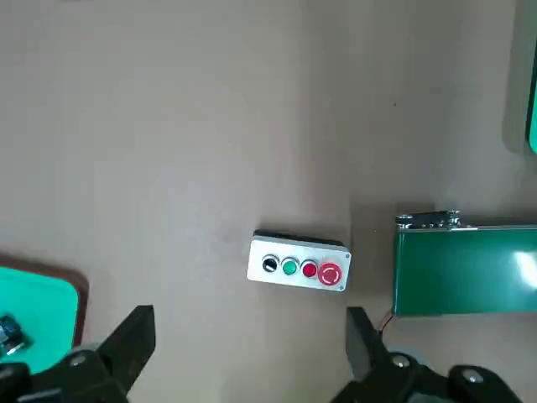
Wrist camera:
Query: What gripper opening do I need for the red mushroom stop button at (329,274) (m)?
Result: 0.037
